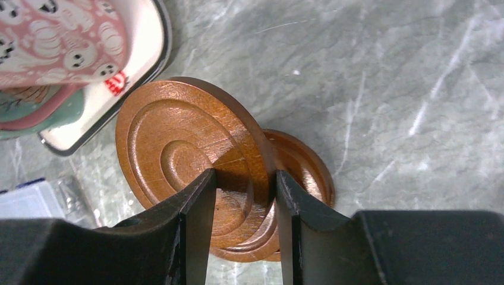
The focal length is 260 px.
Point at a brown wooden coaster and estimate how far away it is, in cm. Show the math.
Pixel: (188, 132)
Opposite edges: (119, 112), (272, 199)
Size in the image = √((272 − 119)² + (199 − 112)²) = 176 px
Actual size ≈ 10.5 cm
Depth = focal length × actual size / size in the image = 260 × 10.5 / 176 = 15.5 cm
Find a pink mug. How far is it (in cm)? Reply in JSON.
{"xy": [63, 43], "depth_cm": 20.5}
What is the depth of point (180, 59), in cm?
24.9
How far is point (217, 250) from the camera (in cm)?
20.5
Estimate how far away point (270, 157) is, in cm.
13.7
